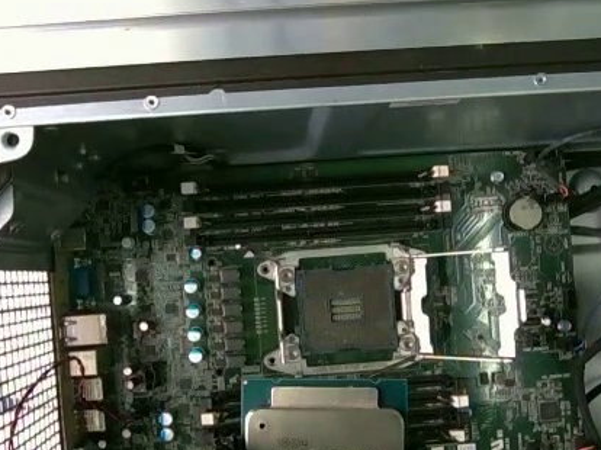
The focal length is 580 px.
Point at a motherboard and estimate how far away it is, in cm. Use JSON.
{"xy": [418, 272], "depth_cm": 34.2}
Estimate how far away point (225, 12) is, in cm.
37.4
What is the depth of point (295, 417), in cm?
15.1
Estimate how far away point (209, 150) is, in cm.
32.4
